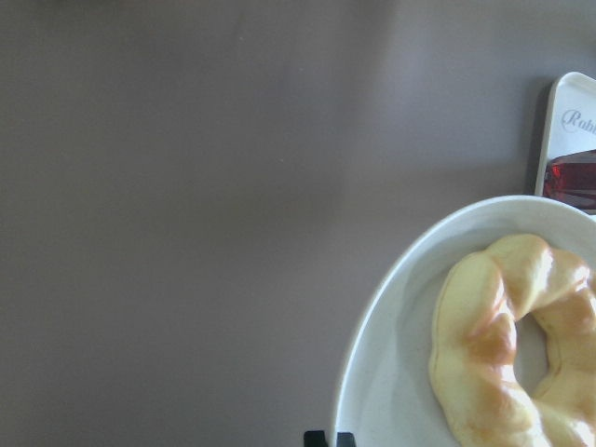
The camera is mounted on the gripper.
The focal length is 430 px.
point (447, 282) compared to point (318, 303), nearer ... Point (447, 282)
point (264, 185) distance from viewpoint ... 354 mm
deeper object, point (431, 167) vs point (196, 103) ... Point (431, 167)
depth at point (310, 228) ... 367 mm
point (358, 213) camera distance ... 383 mm
